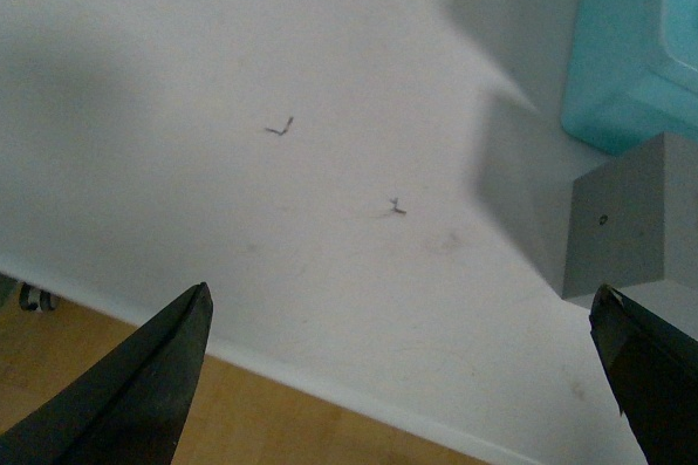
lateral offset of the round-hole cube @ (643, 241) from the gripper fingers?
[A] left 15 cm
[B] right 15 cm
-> B
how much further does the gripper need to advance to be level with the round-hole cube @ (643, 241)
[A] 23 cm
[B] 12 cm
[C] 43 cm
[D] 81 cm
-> B
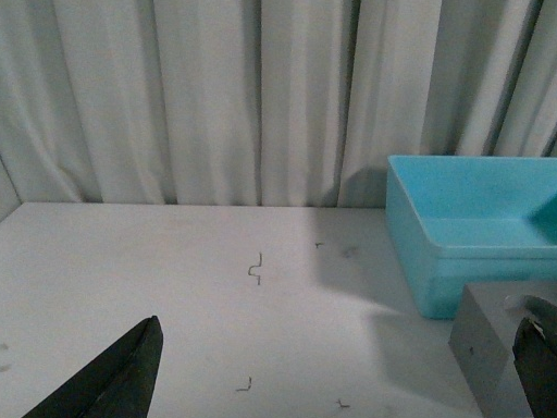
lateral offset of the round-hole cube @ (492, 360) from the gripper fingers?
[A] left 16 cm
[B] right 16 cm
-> B
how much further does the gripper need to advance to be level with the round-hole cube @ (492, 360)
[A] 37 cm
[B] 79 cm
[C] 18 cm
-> C
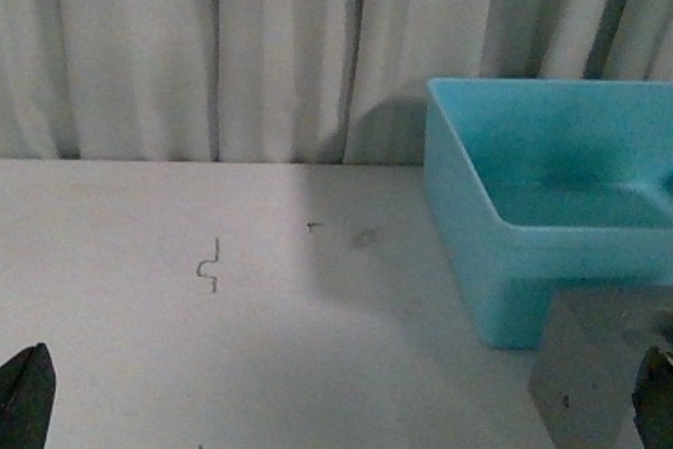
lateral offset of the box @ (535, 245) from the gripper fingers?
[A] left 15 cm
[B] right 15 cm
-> B
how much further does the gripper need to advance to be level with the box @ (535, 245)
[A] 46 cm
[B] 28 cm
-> B
